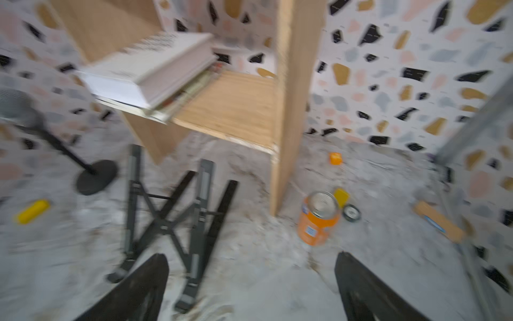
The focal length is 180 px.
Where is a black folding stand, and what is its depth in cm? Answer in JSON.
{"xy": [202, 243], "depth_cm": 33.2}
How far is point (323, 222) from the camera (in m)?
0.309
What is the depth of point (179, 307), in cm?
32.8
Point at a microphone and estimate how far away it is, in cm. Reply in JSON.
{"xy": [97, 183], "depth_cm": 50.6}
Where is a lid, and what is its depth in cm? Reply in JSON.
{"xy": [323, 205], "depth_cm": 32.0}
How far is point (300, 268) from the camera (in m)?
0.364
